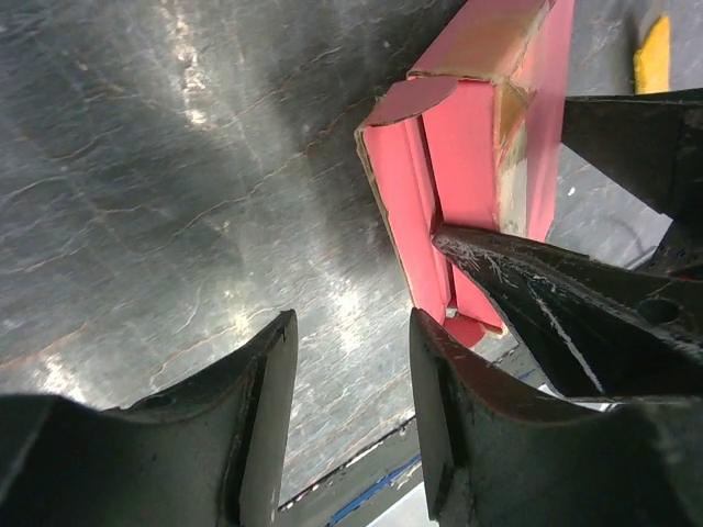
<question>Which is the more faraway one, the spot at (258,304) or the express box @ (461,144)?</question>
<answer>the spot at (258,304)</answer>
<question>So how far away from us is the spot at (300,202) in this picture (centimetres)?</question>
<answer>15.5cm</answer>
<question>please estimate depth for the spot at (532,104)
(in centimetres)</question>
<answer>14.0cm</answer>
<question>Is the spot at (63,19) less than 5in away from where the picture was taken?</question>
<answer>yes</answer>
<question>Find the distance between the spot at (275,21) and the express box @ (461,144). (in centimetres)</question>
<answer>6.4cm</answer>
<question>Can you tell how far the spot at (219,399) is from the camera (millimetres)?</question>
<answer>75mm</answer>
